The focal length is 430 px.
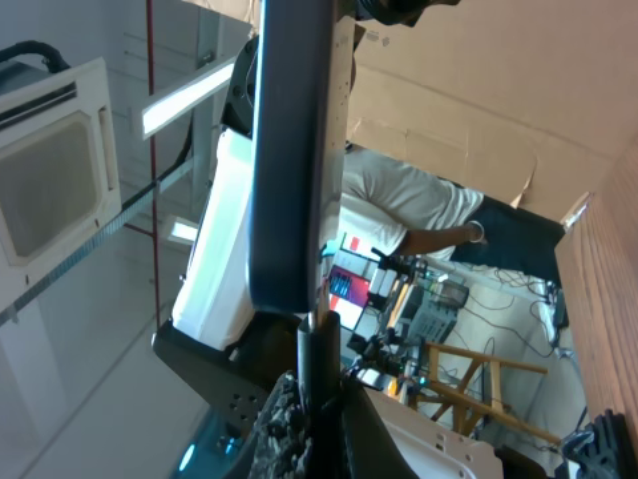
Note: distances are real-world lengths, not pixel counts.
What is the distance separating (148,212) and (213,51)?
1.437 meters

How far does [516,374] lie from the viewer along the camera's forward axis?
9.370ft

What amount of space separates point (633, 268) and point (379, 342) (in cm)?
148.6

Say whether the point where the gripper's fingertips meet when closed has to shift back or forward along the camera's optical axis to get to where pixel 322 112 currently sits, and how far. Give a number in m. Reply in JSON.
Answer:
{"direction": "back", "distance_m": 0.041}

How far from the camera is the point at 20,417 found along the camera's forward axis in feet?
10.740

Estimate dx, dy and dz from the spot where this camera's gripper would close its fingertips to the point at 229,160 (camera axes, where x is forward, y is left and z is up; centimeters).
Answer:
(17.5, 5.8, 8.4)

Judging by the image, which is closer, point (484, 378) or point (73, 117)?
point (73, 117)

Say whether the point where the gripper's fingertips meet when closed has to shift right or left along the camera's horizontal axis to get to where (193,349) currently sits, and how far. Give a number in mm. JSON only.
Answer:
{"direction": "left", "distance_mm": 102}

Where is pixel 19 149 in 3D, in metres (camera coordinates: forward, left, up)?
(1.833, 1.257, 0.377)

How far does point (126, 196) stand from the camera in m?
3.328

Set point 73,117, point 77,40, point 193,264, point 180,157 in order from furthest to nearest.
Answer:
point 180,157 > point 77,40 > point 73,117 > point 193,264

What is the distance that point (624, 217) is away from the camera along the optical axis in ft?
2.100

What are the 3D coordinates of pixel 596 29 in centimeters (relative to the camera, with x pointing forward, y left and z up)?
(63.3, -42.0, 31.7)

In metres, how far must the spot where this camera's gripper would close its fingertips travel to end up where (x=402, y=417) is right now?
0.319

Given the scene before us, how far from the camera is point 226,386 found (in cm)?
34.4

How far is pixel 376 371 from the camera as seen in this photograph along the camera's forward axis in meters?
2.042

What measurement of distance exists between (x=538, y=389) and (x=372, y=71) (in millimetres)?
2418

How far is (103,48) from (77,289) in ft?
5.864

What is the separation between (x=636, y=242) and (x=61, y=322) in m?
3.673

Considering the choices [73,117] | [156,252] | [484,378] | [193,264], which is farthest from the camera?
[156,252]

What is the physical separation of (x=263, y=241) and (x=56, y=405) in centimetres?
442.0

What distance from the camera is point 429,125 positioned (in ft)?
2.604

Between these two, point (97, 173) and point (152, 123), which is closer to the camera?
point (97, 173)

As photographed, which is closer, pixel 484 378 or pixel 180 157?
pixel 484 378

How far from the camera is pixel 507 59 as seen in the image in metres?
0.692

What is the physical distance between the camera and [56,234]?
2.329 metres

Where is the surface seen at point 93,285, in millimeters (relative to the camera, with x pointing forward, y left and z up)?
(3497, 1801, -368)
